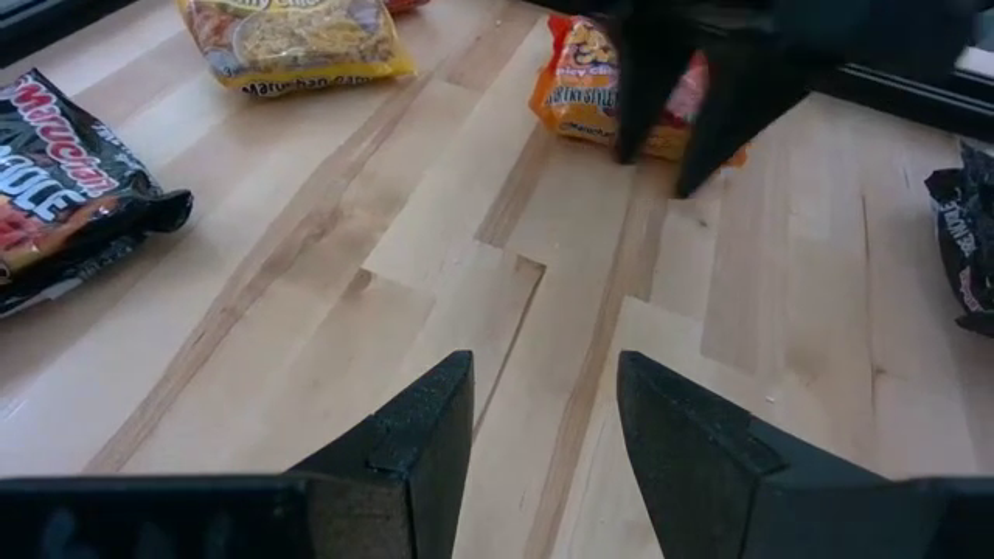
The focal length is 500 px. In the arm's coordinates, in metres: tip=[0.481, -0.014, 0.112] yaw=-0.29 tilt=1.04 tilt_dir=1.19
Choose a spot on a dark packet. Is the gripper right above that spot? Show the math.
Dark packet: pixel (960, 187)
Going straight down, the gripper lands at: (485, 512)
Error right in the image ~ 0.288 m
Error up in the image ~ 0.189 m
Image right, in the arm's axes = (cos(yaw), sin(yaw)) = (cos(-0.29), sin(-0.29)) = (0.958, -0.286)
Image up, in the arm's axes = (-sin(yaw), cos(yaw)) = (0.286, 0.958)
Move = error right * image right + error up * image up = 0.288 * (0.958, -0.286) + 0.189 * (0.286, 0.958) = (0.330, 0.099) m
Target = tip + move = (0.481, -0.014) + (0.330, 0.099) = (0.811, 0.085) m
Distance to move = sqrt(0.330**2 + 0.099**2) = 0.345 m
Lined up (within 0.02 m)? 0.345 >= 0.02, so no
